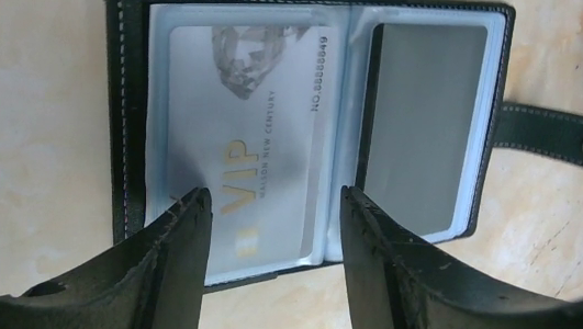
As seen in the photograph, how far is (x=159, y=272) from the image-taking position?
8.7 centimetres

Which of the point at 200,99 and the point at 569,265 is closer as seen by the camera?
the point at 200,99

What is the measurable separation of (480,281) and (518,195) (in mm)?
177

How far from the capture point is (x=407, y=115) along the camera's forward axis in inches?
6.97

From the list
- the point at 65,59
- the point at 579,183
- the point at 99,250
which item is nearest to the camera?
the point at 65,59

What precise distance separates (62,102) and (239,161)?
0.183 feet

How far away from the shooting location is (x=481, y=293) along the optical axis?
7.3 centimetres

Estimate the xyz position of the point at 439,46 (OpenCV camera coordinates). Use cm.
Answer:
(5.4, -4.3, 17.4)

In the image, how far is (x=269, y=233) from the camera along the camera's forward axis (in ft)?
0.552

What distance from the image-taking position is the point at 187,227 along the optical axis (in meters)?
0.113

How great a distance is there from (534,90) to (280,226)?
137 mm

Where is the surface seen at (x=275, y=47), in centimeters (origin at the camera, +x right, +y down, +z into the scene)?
(-0.5, -3.6, 14.4)

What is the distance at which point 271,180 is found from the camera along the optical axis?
161 millimetres

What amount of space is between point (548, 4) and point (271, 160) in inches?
5.67

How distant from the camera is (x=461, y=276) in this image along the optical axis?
0.273ft

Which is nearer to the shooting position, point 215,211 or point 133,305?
point 133,305

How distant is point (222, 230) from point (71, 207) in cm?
4.8

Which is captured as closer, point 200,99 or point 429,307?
point 429,307

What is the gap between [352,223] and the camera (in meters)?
0.125

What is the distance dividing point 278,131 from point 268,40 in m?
0.030

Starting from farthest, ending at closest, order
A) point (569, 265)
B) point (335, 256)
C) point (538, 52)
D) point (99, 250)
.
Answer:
1. point (569, 265)
2. point (538, 52)
3. point (335, 256)
4. point (99, 250)

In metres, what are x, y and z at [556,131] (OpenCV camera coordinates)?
(0.121, -0.016, 0.221)

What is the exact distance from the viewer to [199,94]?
0.139m
